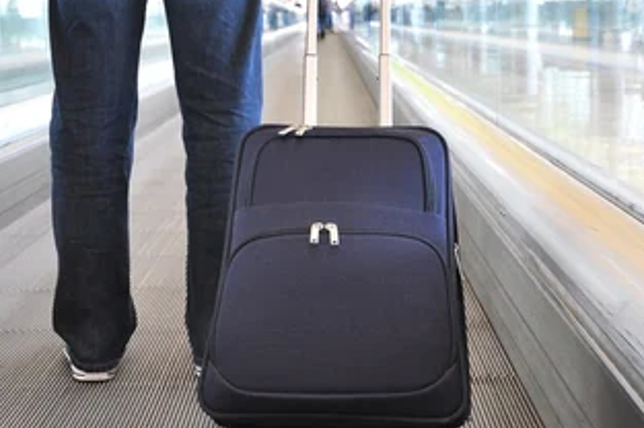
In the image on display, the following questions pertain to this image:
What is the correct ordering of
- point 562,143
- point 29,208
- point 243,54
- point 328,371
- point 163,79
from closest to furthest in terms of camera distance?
point 328,371 → point 243,54 → point 562,143 → point 29,208 → point 163,79

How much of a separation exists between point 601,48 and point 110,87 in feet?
4.57

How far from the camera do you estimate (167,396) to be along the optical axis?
2.44 metres

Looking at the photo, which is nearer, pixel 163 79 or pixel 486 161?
pixel 486 161

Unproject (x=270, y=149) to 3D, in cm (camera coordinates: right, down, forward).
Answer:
(-9, -11, 210)

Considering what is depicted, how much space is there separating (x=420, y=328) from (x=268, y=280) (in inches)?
10.1

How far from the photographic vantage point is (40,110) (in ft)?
19.3

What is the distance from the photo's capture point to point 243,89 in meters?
2.45

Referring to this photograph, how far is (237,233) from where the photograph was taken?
2.00m

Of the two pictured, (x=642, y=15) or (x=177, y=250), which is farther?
(x=177, y=250)

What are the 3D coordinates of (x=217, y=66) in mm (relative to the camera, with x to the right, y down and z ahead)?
(-213, -300, 2415)

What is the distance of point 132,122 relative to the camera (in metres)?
2.58

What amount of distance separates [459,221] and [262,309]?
179 cm

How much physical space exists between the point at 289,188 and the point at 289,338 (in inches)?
11.6

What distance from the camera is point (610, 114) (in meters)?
2.89

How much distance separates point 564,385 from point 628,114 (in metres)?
0.88

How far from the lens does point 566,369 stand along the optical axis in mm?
2003

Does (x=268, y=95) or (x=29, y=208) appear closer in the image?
(x=29, y=208)

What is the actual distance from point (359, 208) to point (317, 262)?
0.39 feet

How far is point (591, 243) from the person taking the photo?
87.9 inches

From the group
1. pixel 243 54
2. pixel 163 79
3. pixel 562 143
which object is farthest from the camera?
pixel 163 79

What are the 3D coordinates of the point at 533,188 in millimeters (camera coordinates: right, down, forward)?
(535, -65, 2990)

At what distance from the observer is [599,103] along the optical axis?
3.03 m
